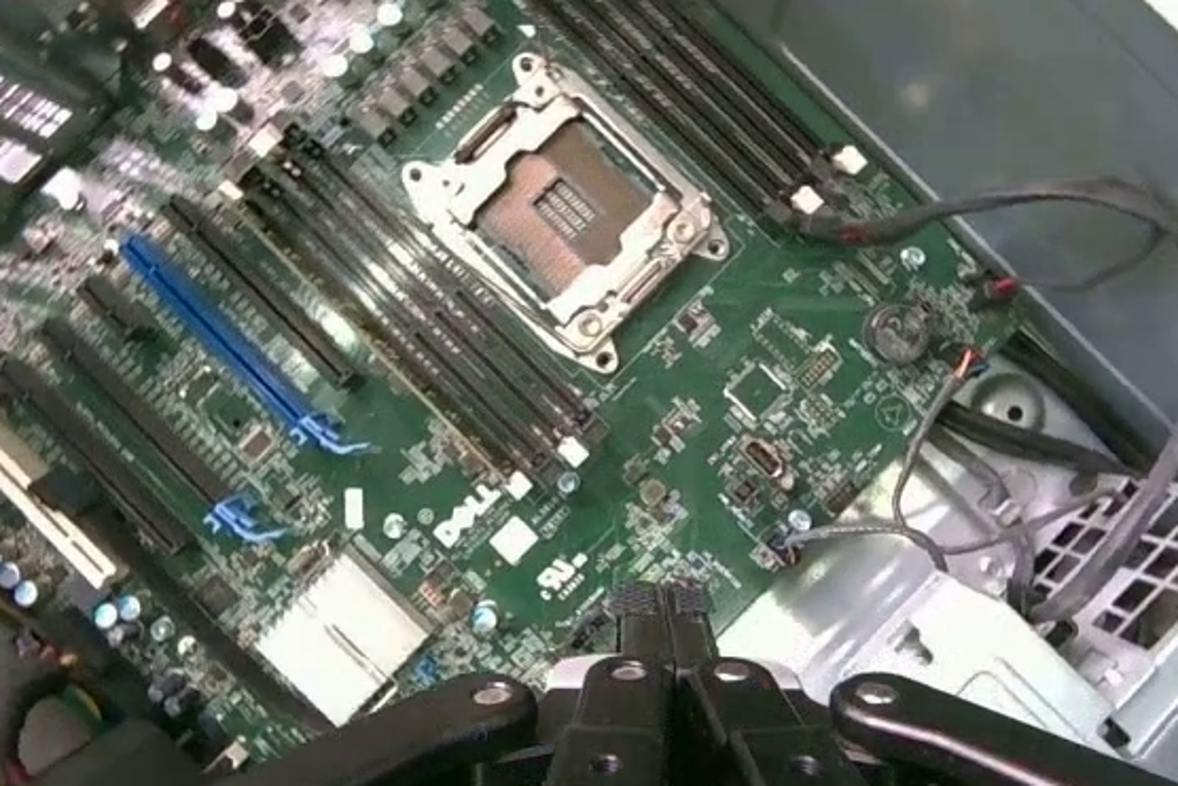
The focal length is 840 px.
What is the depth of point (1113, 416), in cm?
30.5
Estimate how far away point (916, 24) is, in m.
0.23
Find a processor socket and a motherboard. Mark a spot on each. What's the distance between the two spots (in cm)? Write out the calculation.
Processor socket: pixel (554, 198), depth ≈ 29.4 cm
Motherboard: pixel (418, 331), depth ≈ 28.9 cm
Offset across the image ≈ 6.6 cm
Depth offset = 29.4 − 28.9 = 0.5 cm
Distance = √(offset across the image² + depth offset²) = √(6.6² + 0.5²) = 6.6 cm
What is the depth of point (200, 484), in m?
0.29
